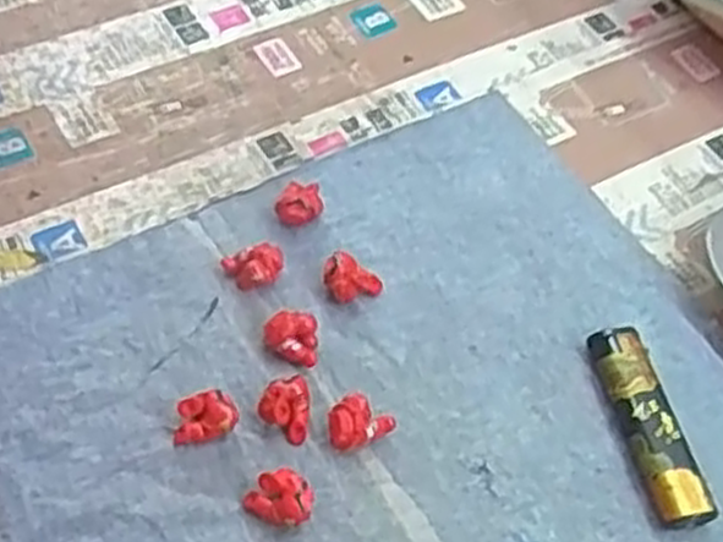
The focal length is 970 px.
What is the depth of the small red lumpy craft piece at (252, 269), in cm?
39.1
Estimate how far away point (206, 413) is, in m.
0.347
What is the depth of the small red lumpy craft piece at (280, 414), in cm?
35.7
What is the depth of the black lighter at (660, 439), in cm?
36.5
